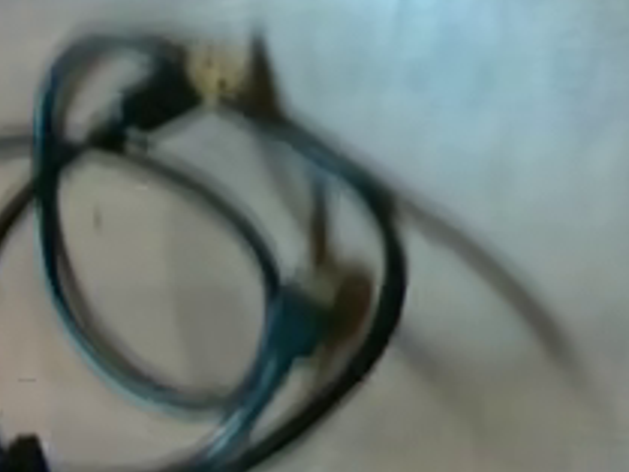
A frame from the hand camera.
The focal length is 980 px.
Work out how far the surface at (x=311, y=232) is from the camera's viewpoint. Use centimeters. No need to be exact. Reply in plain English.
Roughly 26 centimeters.
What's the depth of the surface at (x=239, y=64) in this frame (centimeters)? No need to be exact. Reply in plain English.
26 centimeters from the camera.
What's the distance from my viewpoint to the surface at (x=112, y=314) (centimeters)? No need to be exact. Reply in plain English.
33 centimeters or so.
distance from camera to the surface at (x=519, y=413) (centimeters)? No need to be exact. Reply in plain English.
Somewhere near 23 centimeters.
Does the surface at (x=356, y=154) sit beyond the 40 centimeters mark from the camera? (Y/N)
N.
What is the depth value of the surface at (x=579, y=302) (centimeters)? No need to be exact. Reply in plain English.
The surface at (x=579, y=302) sits about 21 centimeters away.
